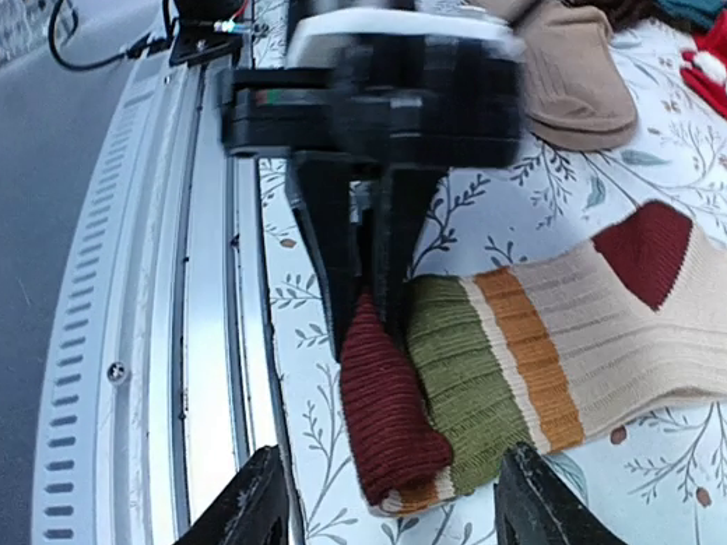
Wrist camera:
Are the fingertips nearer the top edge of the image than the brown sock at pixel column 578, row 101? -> No.
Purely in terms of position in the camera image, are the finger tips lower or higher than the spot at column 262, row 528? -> Higher.
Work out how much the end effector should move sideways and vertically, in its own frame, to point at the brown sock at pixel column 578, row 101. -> Right 11.5 cm and up 4.1 cm.
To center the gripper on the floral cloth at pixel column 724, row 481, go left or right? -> Right.
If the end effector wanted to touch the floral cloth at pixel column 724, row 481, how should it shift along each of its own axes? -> Right 12.4 cm, down 5.3 cm and forward 1.2 cm.
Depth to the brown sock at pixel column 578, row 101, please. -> 26.6 cm.
